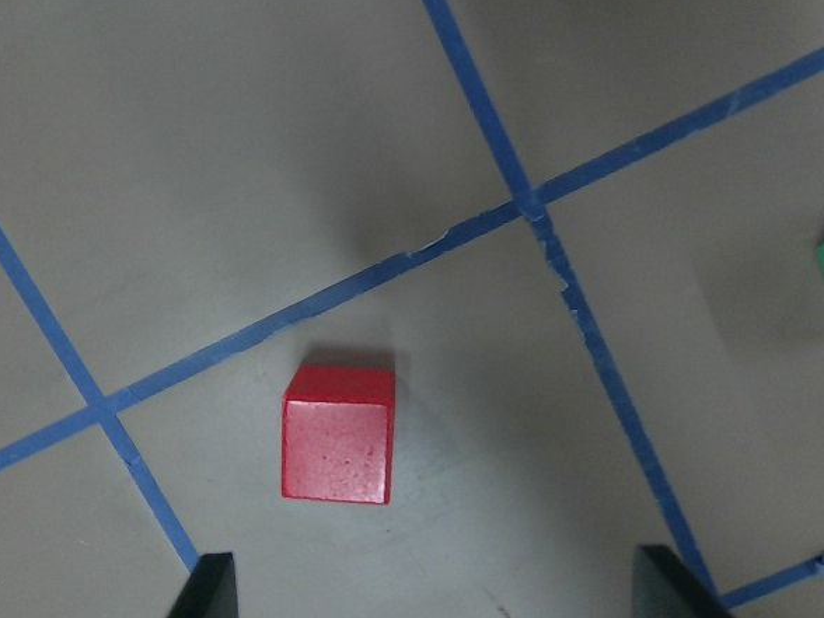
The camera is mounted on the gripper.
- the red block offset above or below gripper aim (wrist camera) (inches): 0.4 up
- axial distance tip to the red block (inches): 4.6
